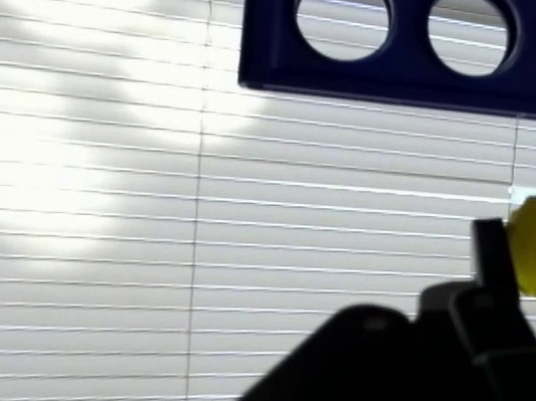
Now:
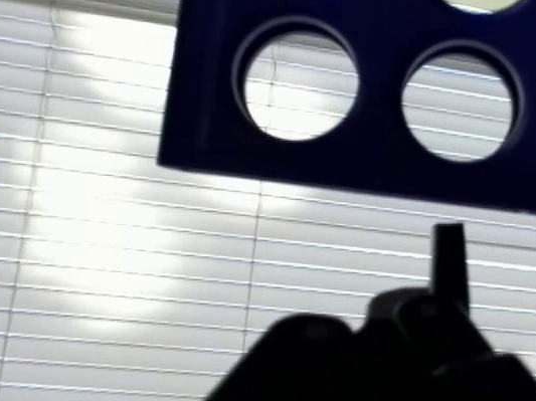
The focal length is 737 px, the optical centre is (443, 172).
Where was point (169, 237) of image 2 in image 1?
[111, 177]
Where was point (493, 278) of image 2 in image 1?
[440, 209]
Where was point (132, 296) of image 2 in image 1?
[78, 236]
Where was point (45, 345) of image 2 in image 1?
out of view
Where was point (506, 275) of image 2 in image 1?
[451, 205]
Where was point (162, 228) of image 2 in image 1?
[103, 168]
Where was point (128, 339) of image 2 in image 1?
[77, 277]
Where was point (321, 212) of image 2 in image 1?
[267, 149]
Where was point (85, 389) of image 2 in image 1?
[37, 327]
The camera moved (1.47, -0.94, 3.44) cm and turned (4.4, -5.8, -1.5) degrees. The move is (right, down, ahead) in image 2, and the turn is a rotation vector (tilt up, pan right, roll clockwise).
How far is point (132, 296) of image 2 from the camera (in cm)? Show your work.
Match in image 1: (78, 236)
Lens distortion: small
Without the rotation = (78, 236) rotated by (-4.4, 5.8, 1.5) degrees = (162, 281)
Disparity in x = 162 - 132 = 30 px
Pixels from centre = 162 - 443 = -281 px
Depth = (focal length * move right - pixels from centre * move ahead) / disparity = (737 * 1.47 - (-281) * 3.44) / 30 = (1083.39 - (-966.64)) / 30 = 2050.03 / 30 = 68.3 cm
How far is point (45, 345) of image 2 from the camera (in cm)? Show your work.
Match in image 1: out of view, so can't triangulate
Estimated depth ~ 65.0 cm
